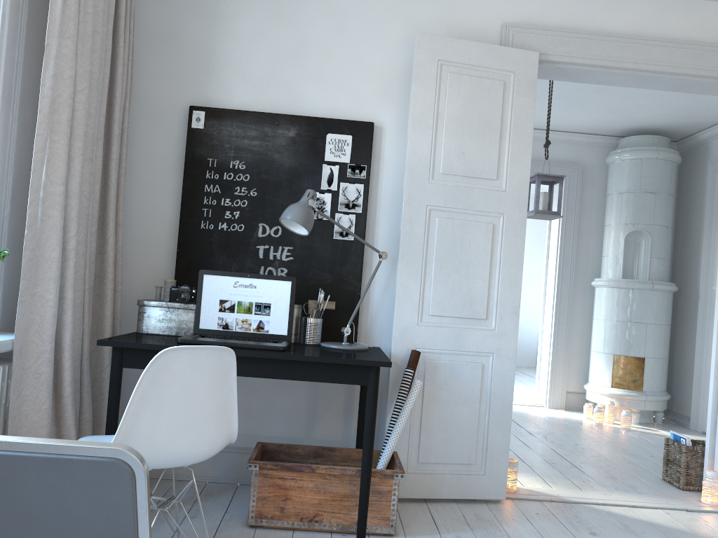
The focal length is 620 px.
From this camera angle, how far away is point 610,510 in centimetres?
323

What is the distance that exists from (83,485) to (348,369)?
1.72m

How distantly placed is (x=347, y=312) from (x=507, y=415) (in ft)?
3.22

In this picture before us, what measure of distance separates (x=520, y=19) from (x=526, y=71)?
31cm

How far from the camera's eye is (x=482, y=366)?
3.18 m

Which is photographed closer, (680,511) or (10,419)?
(10,419)

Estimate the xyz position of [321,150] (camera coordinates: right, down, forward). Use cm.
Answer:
(-19, -67, 320)

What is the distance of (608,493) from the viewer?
3.49 meters

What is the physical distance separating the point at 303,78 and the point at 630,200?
392cm

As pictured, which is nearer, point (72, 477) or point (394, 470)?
point (72, 477)

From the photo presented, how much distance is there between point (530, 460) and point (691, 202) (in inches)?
141

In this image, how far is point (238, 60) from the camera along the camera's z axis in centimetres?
324

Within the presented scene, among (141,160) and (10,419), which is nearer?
(10,419)

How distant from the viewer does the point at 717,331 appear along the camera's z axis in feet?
11.8

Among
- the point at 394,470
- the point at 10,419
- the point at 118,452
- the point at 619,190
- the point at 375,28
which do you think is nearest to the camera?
the point at 118,452

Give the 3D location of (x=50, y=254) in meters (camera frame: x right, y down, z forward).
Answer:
(-1.19, -0.10, 2.40)

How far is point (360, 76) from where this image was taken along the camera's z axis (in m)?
3.27

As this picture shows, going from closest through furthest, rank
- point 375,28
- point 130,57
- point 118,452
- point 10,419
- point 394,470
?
point 118,452 → point 10,419 → point 394,470 → point 130,57 → point 375,28

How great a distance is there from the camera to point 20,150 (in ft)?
8.50

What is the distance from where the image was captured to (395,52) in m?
3.28

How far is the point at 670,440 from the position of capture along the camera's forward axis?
3.86 metres

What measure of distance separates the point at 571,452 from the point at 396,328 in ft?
7.07

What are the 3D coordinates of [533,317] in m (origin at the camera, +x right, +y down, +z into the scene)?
(2.91, 0.62, 10.39)
